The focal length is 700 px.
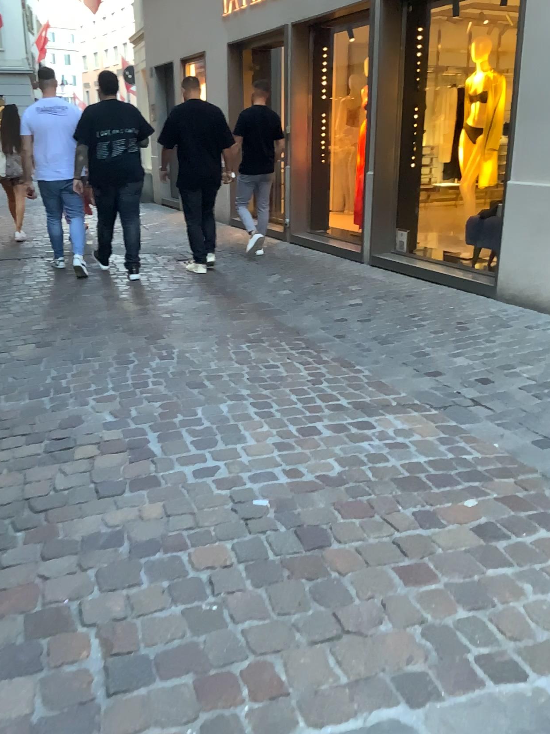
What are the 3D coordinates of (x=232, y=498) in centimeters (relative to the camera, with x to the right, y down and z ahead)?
(-14, 45, 241)

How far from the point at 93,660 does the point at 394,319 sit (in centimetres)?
360

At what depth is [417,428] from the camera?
3057mm

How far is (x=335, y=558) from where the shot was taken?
81.7 inches

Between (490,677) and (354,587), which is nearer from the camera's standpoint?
(490,677)

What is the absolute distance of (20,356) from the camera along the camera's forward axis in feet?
13.5

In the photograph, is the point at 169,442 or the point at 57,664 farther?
the point at 169,442

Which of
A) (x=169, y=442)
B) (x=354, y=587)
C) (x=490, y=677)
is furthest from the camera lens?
(x=169, y=442)

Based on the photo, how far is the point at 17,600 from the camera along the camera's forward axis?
6.25 ft

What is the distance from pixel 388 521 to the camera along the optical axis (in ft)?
7.47

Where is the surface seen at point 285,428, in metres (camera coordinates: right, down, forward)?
(0.04, 0.26, 3.00)

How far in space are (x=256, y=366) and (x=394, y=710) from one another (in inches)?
97.1

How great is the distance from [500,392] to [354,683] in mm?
2233

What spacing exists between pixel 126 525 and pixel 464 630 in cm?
107

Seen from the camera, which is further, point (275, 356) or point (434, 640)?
point (275, 356)

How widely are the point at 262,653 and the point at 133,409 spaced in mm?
1731

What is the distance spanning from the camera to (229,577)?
78.0 inches

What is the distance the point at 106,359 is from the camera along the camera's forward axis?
13.1ft

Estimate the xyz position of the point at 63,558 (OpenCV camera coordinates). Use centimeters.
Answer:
(-62, 56, 209)

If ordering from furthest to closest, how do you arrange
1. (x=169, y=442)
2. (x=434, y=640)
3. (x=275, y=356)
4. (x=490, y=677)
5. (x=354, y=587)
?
(x=275, y=356) > (x=169, y=442) > (x=354, y=587) > (x=434, y=640) > (x=490, y=677)

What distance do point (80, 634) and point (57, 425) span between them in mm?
1447

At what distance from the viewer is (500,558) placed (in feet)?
6.88

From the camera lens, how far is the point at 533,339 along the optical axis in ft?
14.3
